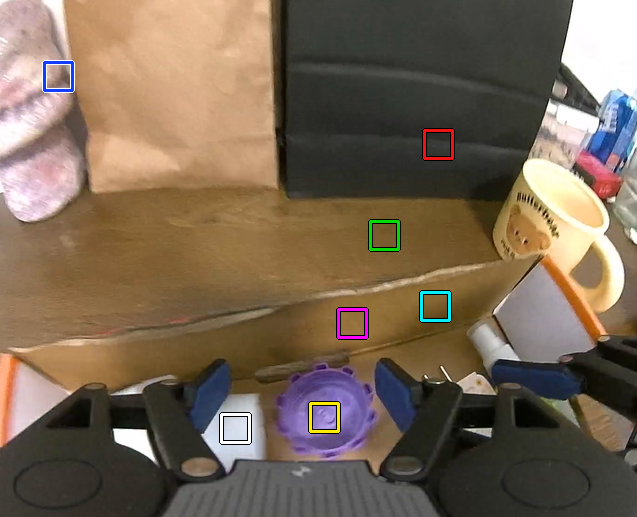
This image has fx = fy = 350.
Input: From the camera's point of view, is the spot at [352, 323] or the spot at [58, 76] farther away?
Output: The spot at [58, 76]
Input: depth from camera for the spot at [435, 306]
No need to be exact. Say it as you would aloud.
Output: One hundred ninety-six millimetres
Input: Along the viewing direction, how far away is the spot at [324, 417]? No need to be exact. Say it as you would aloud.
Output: One hundred sixty-nine millimetres
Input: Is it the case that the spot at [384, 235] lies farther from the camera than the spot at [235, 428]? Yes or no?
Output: Yes
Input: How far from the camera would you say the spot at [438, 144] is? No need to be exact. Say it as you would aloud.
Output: Two hundred ninety-six millimetres
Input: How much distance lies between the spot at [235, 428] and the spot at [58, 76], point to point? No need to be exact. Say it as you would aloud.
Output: Three hundred forty-four millimetres
